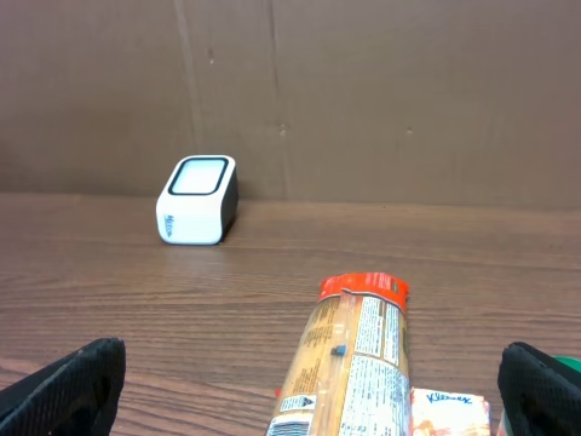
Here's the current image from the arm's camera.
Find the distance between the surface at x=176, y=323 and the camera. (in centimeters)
That's 39.4 cm.
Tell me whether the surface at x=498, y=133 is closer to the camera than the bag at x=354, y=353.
no
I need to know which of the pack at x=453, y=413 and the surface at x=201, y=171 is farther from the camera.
The surface at x=201, y=171.
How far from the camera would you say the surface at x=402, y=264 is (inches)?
The surface at x=402, y=264 sits about 18.0 in away.
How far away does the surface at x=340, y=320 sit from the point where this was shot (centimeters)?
The camera is 30.6 cm from the surface at x=340, y=320.
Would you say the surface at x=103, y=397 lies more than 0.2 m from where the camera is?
no
